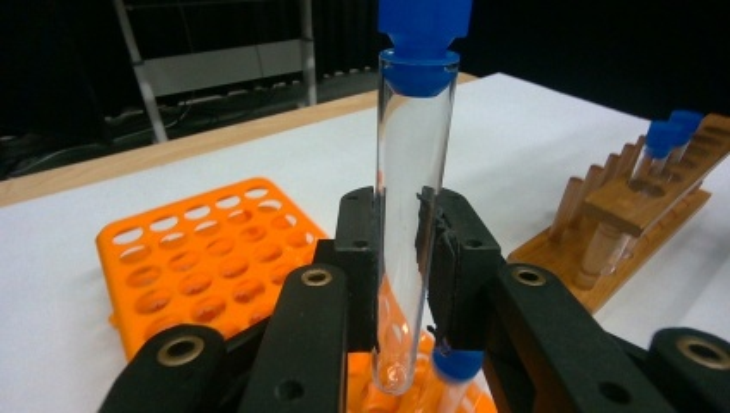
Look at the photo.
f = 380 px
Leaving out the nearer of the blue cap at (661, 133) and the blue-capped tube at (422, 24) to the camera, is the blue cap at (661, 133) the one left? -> yes
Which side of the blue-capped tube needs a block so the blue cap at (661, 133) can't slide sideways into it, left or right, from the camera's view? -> right
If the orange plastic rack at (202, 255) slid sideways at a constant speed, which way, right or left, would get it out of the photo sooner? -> left
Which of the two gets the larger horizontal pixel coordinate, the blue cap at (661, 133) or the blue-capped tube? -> the blue cap
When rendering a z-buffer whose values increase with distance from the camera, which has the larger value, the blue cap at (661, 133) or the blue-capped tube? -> the blue cap
